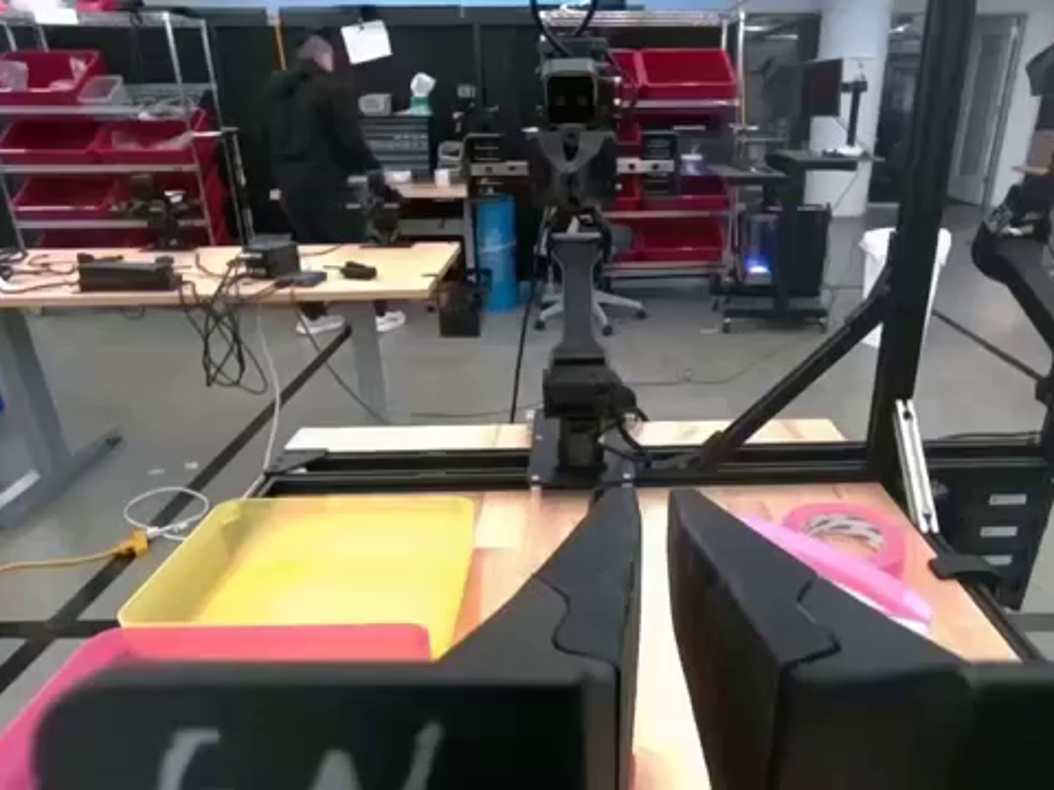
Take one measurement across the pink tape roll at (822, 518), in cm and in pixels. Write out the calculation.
True size ~ 11.8 cm
Opposite edges: (801, 505), (906, 552)
Apparent size = sqrt((906 - 801)**2 + (552 - 505)**2) = 115 px
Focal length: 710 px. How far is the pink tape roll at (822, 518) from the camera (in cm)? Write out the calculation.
Distance from the camera = focal length * true size / apparent size = 710 * 11.8 / 115 = 72.9 cm
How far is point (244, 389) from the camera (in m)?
3.333
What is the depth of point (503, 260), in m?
4.095
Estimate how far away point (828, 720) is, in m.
0.052
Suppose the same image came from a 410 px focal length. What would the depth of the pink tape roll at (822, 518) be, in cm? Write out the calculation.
Distance from the camera = focal length * true size / apparent size = 410 * 11.8 / 115 = 42.1 cm
